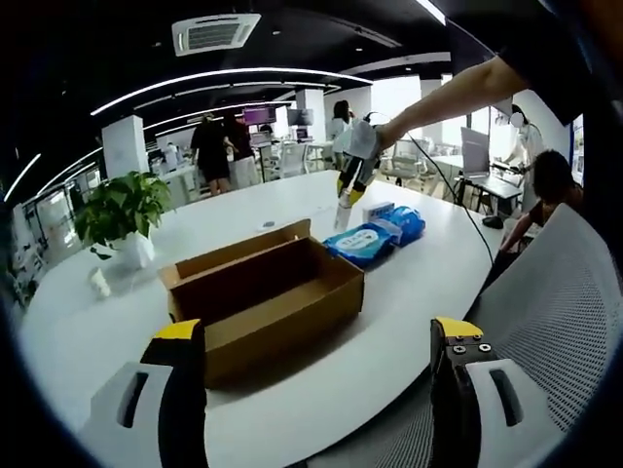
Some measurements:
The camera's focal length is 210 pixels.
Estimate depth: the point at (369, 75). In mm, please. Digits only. 4573
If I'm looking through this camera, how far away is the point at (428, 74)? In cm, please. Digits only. 353.8
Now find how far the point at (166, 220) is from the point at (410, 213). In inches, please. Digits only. 41.3
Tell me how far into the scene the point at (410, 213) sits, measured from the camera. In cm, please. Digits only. 55.0
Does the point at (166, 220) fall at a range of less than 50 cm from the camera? no
